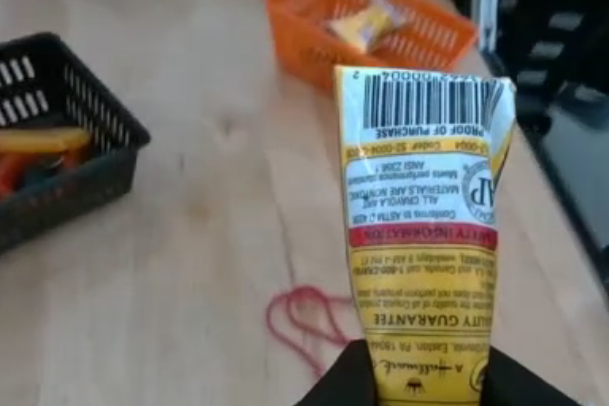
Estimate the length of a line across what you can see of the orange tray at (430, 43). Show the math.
Real size ~ 17.2 cm
Opposite edges: (273, 35), (476, 35)
Apparent size = 476 - 273 = 203 px
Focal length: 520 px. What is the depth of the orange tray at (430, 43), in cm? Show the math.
Distance = focal length * real size / apparent size = 520 * 17.2 / 203 = 44.1 cm
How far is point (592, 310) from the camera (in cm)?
37.5
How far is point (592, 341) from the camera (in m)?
0.360
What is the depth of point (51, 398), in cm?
26.2
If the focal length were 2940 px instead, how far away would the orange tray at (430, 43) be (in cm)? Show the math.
Distance = focal length * real size / apparent size = 2940 * 17.2 / 203 = 249.1 cm
